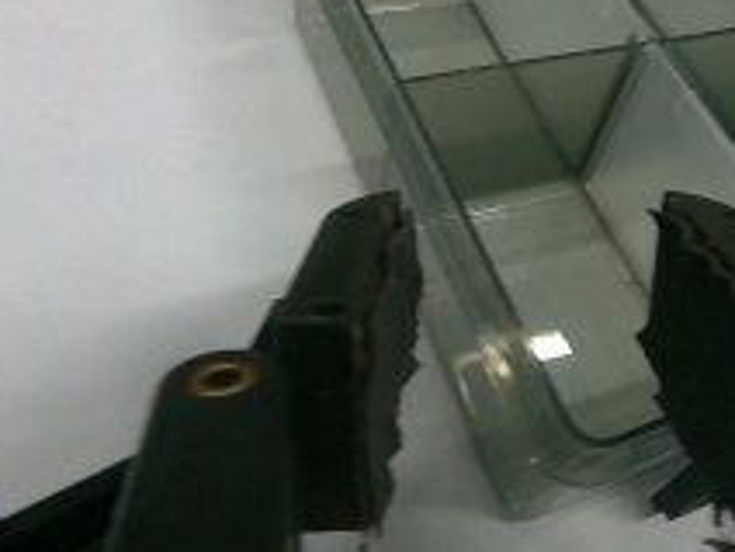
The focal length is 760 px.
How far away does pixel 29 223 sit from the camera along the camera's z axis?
0.149 meters

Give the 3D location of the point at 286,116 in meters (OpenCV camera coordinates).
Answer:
(-0.018, -0.035, 0.168)

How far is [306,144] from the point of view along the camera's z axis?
0.164 m

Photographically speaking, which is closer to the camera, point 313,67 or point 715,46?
point 715,46

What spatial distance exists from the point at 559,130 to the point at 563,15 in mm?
29

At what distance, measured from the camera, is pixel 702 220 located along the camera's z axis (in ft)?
0.276

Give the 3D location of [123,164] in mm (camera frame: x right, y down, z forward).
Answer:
(-49, -23, 158)

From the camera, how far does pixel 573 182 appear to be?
161 millimetres

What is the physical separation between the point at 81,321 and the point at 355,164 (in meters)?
0.061

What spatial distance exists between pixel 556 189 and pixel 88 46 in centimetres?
10.9

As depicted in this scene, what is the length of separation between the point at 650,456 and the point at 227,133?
113 mm

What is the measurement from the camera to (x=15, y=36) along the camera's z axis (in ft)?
0.570

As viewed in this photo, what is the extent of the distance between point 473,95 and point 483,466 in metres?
0.063

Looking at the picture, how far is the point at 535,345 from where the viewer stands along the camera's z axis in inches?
5.59

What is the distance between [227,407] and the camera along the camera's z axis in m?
0.067

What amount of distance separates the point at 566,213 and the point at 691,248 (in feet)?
0.255

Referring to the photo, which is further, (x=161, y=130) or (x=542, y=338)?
(x=161, y=130)

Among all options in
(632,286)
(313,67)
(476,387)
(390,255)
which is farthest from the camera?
(313,67)

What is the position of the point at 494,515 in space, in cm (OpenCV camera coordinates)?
(2.1, 4.0, 12.5)

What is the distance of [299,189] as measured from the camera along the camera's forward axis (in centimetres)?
15.8

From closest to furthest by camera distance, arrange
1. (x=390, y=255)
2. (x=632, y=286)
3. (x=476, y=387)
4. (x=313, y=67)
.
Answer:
(x=390, y=255)
(x=476, y=387)
(x=632, y=286)
(x=313, y=67)

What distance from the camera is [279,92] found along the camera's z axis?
0.171 m
